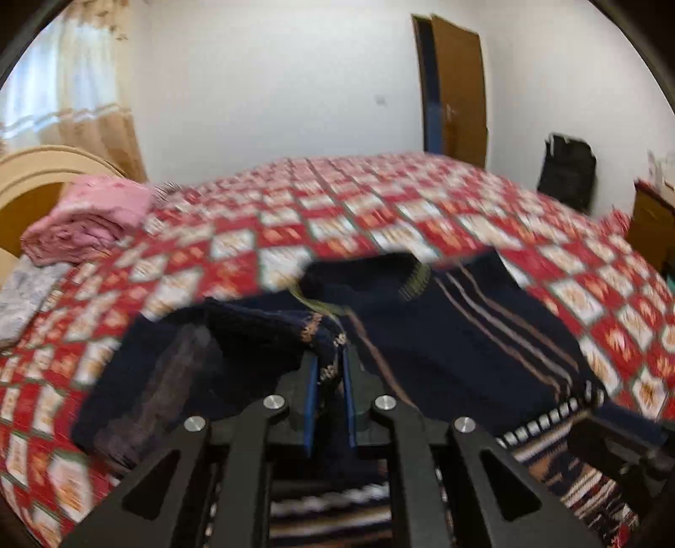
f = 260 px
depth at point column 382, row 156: 129 centimetres.
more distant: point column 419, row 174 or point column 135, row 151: Point column 135, row 151.
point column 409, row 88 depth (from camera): 182 centimetres.
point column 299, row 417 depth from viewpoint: 7 centimetres.
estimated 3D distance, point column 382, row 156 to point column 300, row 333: 142 centimetres.
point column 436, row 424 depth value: 7 centimetres.
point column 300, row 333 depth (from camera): 12 centimetres.
